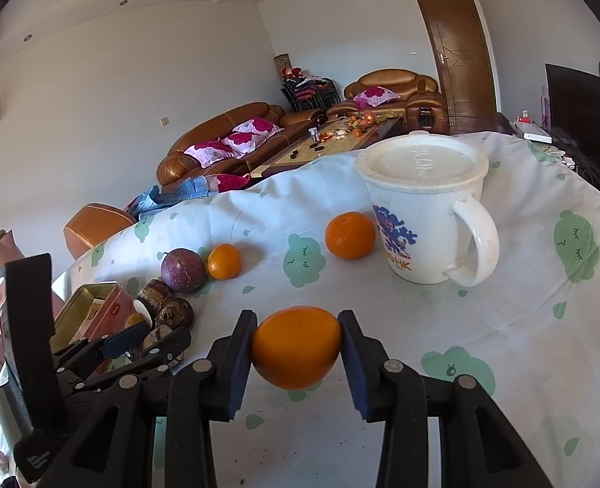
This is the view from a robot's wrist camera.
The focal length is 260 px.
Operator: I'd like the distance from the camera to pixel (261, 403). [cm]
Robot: It's 15.0 cm away.
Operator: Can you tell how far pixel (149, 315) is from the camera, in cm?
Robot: Roughly 23.3 cm from the viewpoint.
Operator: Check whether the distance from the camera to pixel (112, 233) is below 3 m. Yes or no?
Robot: Yes.
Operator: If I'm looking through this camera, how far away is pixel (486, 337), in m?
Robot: It's about 0.133 m away.
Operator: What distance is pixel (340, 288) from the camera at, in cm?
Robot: Close to 21.7 cm.
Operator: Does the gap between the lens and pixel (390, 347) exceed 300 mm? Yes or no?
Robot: No.
